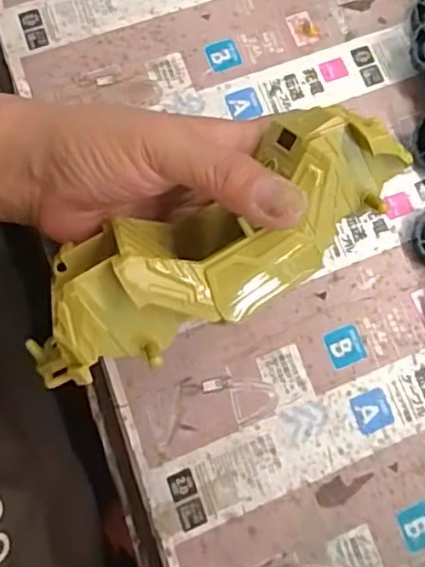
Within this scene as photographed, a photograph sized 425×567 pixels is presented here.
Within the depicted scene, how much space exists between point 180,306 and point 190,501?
0.444 ft

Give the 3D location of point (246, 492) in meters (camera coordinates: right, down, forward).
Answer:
(0.019, 0.104, 0.340)

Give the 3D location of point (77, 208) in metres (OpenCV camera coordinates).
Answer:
(-0.058, -0.034, 0.271)

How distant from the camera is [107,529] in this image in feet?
1.30

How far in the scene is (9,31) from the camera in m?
0.38

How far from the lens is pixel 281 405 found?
344 millimetres

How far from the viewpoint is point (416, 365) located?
34.6 cm

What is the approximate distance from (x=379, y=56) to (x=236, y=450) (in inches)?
9.87

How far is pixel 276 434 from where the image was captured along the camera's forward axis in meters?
0.34

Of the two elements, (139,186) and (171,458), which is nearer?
(139,186)

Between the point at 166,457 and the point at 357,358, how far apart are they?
0.11 metres

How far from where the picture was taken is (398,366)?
0.35 meters

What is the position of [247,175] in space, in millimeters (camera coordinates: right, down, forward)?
(14, -42, 233)

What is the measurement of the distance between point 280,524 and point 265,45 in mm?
274

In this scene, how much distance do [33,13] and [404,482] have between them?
0.35m

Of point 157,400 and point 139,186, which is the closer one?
point 139,186

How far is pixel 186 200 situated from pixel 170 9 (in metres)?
0.16

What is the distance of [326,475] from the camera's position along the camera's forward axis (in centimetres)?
34.1

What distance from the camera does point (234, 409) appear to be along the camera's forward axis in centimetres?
34.5

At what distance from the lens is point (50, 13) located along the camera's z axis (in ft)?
1.23
